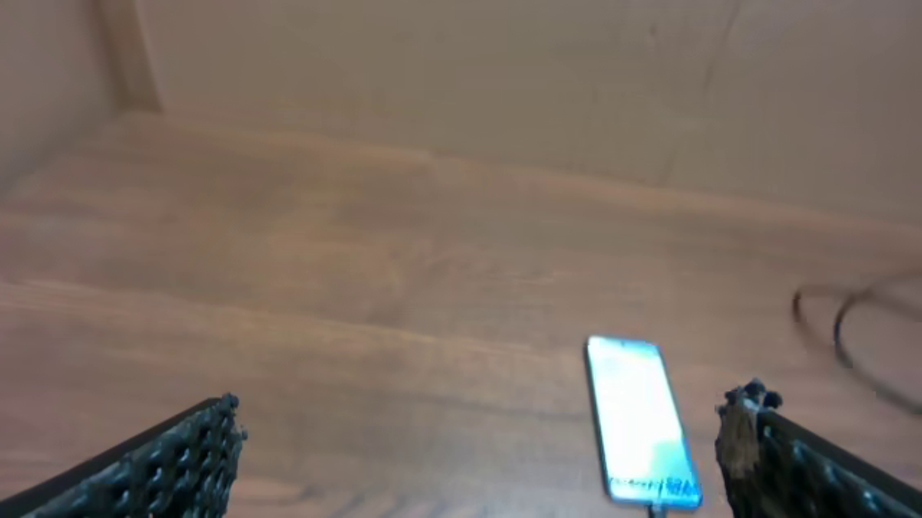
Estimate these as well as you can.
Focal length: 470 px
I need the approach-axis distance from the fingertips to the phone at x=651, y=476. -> Around 19.2 centimeters to go.
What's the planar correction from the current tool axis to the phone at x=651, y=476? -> It's 15.4 centimeters to the right and 25.3 centimeters down.
